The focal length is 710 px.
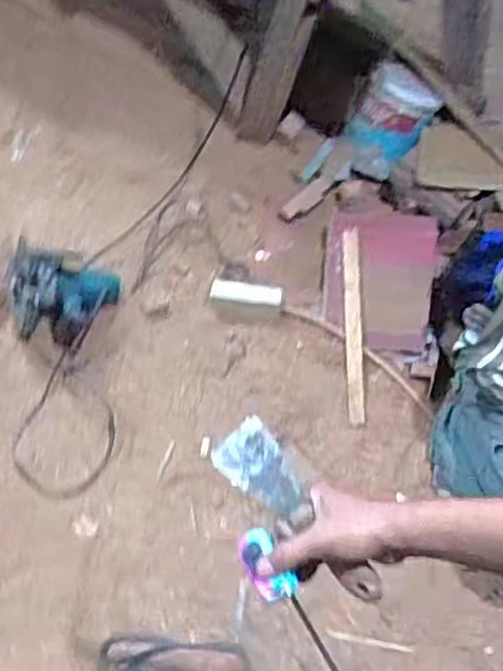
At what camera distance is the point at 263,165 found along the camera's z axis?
1709 millimetres

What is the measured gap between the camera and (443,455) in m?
1.472

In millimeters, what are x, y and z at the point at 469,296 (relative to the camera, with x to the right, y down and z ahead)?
(449, -72, 1489)

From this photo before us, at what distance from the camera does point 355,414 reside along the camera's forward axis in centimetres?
151.0

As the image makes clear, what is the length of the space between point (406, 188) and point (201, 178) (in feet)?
1.497

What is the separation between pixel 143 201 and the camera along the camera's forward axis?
5.877 feet

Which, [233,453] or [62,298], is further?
[62,298]

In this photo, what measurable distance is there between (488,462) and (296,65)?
892mm

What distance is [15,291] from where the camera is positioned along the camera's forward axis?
4.710ft

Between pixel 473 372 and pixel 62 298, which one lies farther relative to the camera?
pixel 62 298

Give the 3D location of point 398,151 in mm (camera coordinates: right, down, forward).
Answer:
(328, -403, 1649)

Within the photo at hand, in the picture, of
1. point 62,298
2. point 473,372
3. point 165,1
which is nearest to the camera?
point 473,372

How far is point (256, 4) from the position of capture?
5.168 feet

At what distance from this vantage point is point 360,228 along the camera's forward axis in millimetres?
1620

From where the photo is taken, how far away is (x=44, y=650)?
1.252 m

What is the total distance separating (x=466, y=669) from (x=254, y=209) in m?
1.077

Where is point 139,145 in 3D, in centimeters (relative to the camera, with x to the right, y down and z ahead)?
(-25.8, -42.6, 167.8)

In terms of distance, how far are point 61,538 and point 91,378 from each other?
0.349 meters

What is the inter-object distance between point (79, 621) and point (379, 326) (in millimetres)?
863

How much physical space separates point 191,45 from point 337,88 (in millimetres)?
347

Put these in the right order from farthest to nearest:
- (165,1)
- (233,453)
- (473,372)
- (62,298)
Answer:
(165,1)
(62,298)
(473,372)
(233,453)

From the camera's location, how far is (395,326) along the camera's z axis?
1556 millimetres
